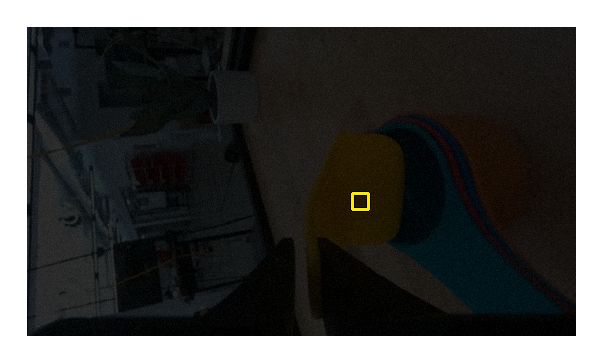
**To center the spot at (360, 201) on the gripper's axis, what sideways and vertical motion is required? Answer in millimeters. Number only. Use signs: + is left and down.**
-29, -2

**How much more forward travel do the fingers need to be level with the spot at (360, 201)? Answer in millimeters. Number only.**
47

